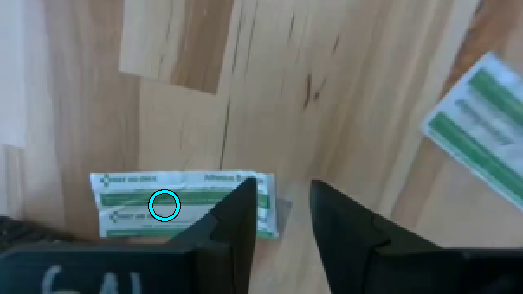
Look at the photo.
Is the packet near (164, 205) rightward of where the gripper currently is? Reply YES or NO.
NO
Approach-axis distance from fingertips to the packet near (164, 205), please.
0.021 m
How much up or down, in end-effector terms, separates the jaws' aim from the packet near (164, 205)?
Down 0.018 m
